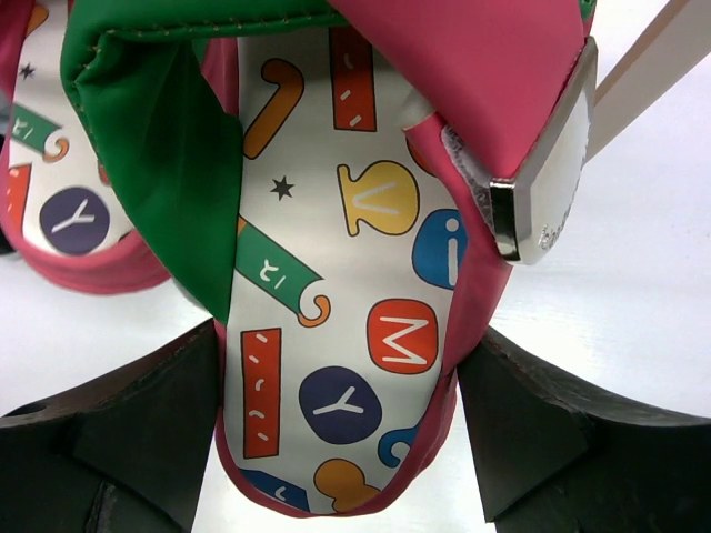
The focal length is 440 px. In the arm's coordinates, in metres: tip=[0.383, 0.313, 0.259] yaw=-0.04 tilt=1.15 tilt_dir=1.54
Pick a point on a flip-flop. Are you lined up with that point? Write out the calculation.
Flip-flop: pixel (334, 334)
Spot straight below the gripper: (342, 326)
Offset right in the image ≈ 0.001 m
Offset up in the image ≈ -0.007 m
Image right, in the arm's axes = (cos(yaw), sin(yaw)) = (cos(-0.04), sin(-0.04)) = (0.999, -0.040)
Image up, in the arm's axes = (-sin(yaw), cos(yaw)) = (0.040, 0.999)
Move = offset right * image right + offset up * image up = 0.001 * (0.999, -0.040) + (-0.007) * (0.040, 0.999) = (0.001, -0.007) m
Target = tip + move = (0.383, 0.313) + (0.001, -0.007) = (0.384, 0.306) m
Length of the move = sqrt(0.001^2 + (-0.007)^2) = 0.007 m
Lined up (within 0.02 m)? 0.007 < 0.02, so yes
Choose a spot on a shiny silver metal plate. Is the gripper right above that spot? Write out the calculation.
Shiny silver metal plate: pixel (543, 167)
Spot straight below the gripper: (342, 326)
Offset right in the image ≈ 0.042 m
Offset up in the image ≈ 0.016 m
Image right, in the arm's axes = (cos(yaw), sin(yaw)) = (cos(-0.04), sin(-0.04)) = (0.999, -0.040)
Image up, in the arm's axes = (-sin(yaw), cos(yaw)) = (0.040, 0.999)
Move = offset right * image right + offset up * image up = 0.042 * (0.999, -0.040) + 0.016 * (0.040, 0.999) = (0.043, 0.014) m
Target = tip + move = (0.383, 0.313) + (0.043, 0.014) = (0.426, 0.327) m
Length of the move = sqrt(0.043^2 + 0.014^2) = 0.045 m
Lined up (within 0.02 m)? 0.045 >= 0.02, so no
